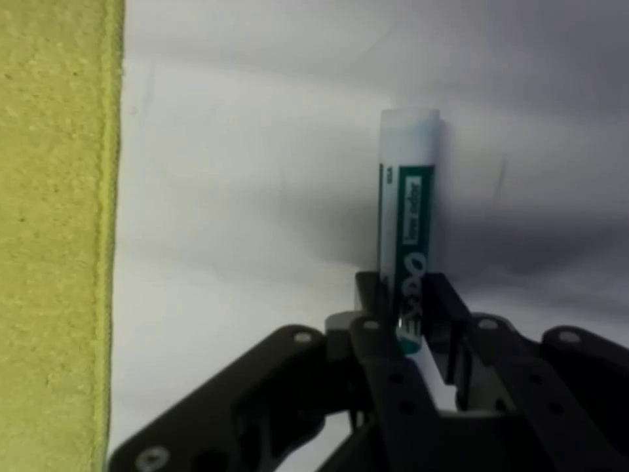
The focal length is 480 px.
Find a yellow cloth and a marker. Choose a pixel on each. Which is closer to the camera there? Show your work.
Yellow cloth: at (8, 63), depth: about 17.4 cm
Marker: at (410, 123), depth: about 15.2 cm
Compare the depths: 15.2 < 17.4
Answer: marker
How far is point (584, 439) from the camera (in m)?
0.08
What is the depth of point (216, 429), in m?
0.09
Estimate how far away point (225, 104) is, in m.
0.17
